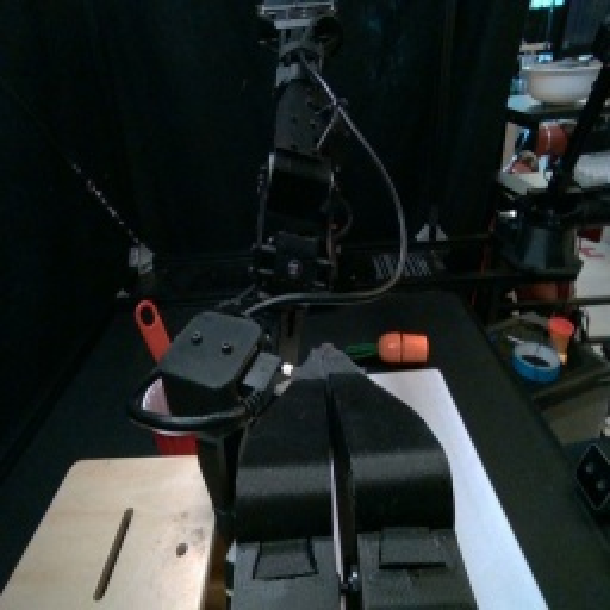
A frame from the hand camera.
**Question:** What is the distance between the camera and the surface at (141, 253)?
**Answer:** 88.0 cm.

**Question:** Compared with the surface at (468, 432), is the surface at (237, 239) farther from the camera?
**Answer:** Yes.

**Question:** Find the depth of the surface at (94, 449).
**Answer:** 48.9 cm.

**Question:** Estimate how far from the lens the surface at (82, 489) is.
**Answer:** 31.4 cm.

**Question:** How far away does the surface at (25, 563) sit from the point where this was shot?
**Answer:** 27.2 cm.

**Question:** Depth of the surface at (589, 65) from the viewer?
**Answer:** 86.6 cm.

